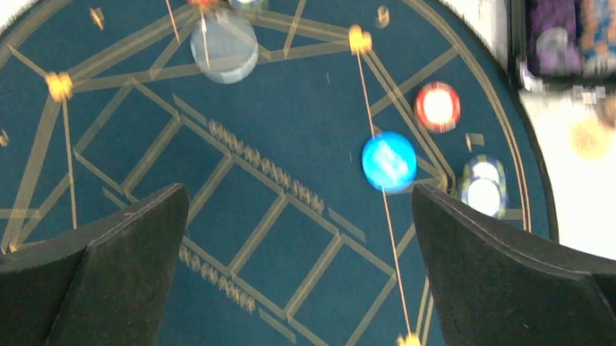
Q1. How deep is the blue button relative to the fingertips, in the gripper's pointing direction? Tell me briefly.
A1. Approx. 5.2 inches.

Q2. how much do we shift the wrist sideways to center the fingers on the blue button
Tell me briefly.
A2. Estimate: 3.0 inches to the right.

